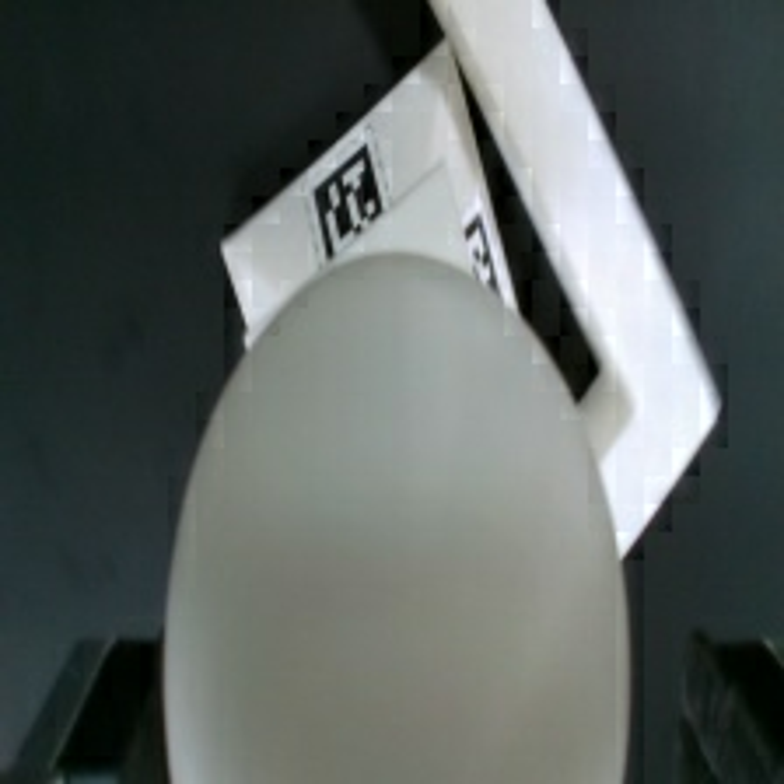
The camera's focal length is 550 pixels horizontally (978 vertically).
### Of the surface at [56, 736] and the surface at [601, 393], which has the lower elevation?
the surface at [601, 393]

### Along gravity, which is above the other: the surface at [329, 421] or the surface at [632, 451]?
the surface at [329, 421]

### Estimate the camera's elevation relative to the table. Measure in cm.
20 centimeters

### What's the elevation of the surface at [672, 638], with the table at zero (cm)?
0 centimeters

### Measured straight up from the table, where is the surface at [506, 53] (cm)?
3 centimeters

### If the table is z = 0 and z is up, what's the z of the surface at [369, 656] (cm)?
14 centimeters

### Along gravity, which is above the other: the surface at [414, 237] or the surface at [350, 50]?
the surface at [414, 237]

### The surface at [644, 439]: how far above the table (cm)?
3 centimeters

